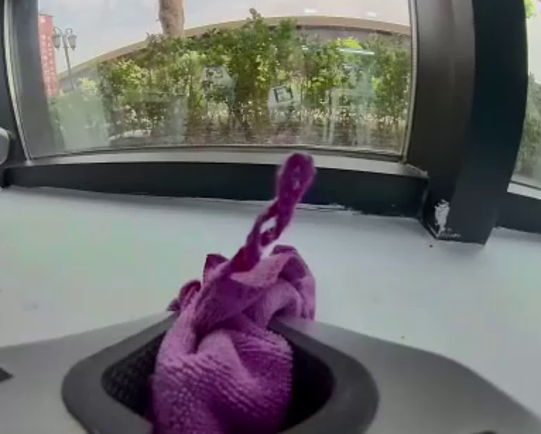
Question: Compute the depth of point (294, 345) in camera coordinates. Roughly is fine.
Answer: 7 cm

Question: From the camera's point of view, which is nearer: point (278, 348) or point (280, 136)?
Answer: Point (278, 348)

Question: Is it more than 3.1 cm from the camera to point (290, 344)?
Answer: Yes

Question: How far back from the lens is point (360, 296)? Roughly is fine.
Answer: 15 cm

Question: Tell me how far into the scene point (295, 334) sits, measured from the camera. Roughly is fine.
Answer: 8 cm

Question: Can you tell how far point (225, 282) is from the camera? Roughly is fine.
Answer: 8 cm

